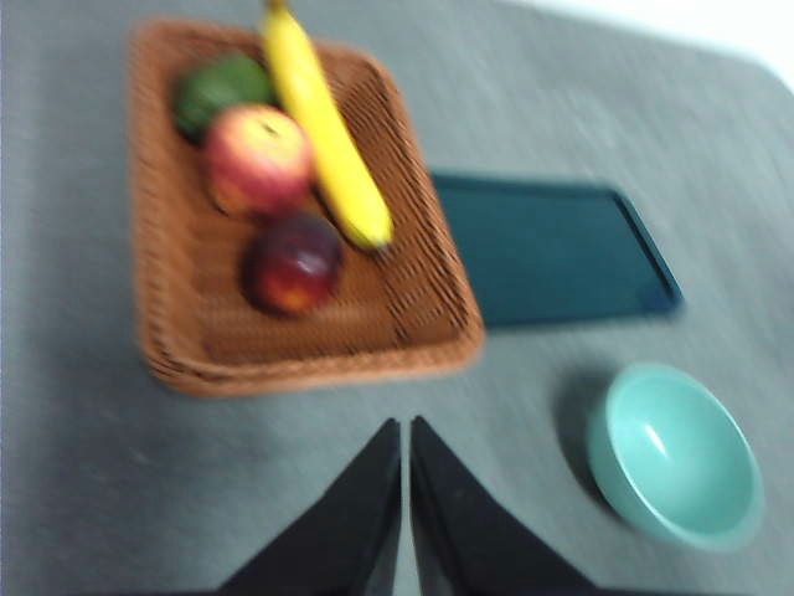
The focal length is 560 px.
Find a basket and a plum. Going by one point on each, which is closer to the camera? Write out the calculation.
Basket: pixel (168, 361), depth ≈ 27.2 cm
Plum: pixel (294, 265), depth ≈ 32.5 cm
Compare the depths: 27.2 < 32.5
Answer: basket
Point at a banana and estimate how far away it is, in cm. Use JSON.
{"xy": [324, 130], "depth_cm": 40.8}
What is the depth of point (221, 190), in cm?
36.3
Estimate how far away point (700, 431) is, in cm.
41.9
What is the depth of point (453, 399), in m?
0.396
